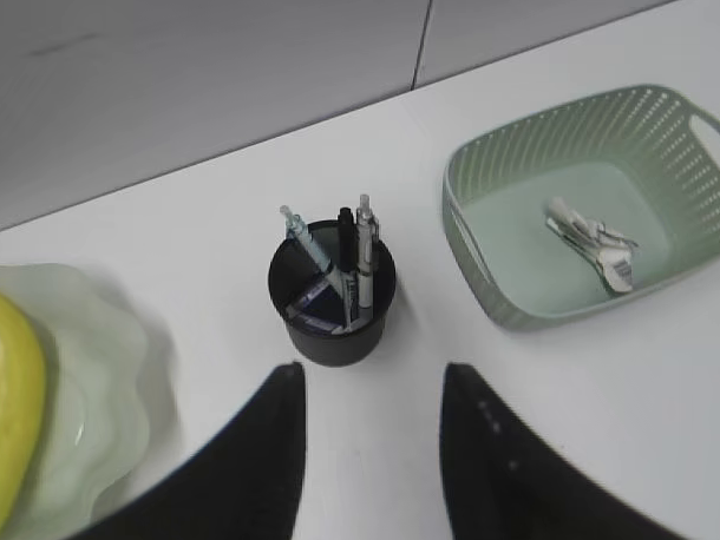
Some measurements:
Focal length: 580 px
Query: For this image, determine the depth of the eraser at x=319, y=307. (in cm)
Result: 39.3
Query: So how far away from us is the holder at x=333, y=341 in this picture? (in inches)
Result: 14.6
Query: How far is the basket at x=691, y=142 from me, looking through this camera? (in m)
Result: 0.445
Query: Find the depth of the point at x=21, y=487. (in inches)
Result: 15.9
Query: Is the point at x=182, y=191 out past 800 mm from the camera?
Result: no
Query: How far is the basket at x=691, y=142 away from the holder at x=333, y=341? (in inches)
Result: 12.4
